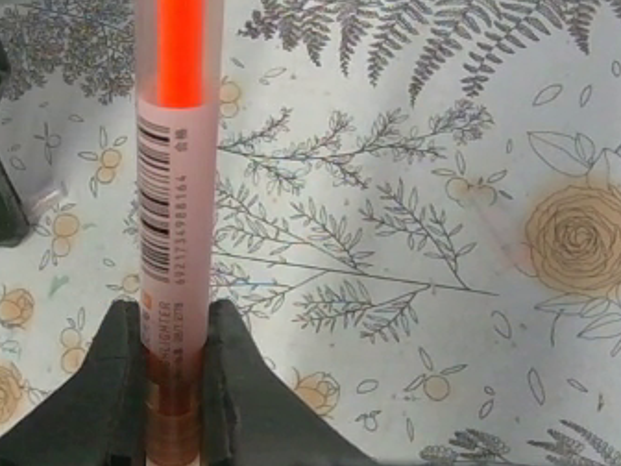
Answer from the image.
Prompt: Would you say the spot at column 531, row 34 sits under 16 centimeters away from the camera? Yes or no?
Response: no

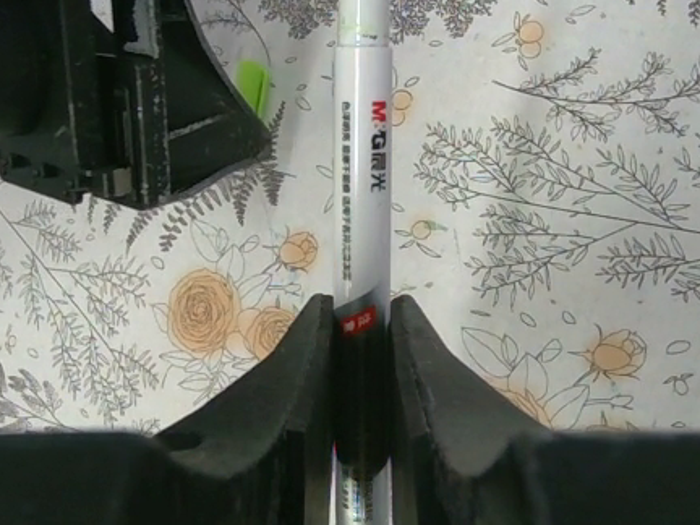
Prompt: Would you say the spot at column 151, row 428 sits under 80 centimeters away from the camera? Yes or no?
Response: yes

